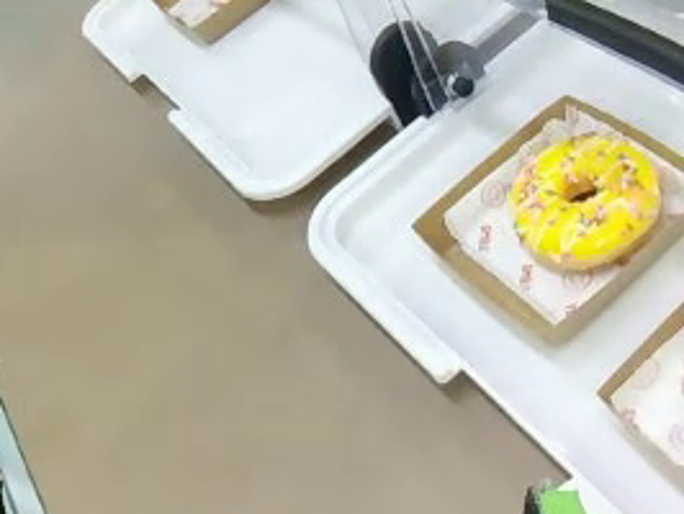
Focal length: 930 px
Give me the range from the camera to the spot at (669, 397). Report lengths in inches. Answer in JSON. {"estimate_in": 18.9}
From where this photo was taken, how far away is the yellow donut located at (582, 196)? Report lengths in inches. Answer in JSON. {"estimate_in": 22.7}
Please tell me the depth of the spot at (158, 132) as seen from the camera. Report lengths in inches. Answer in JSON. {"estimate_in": 32.2}
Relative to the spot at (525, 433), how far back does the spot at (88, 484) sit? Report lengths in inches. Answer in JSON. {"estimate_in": 3.9}
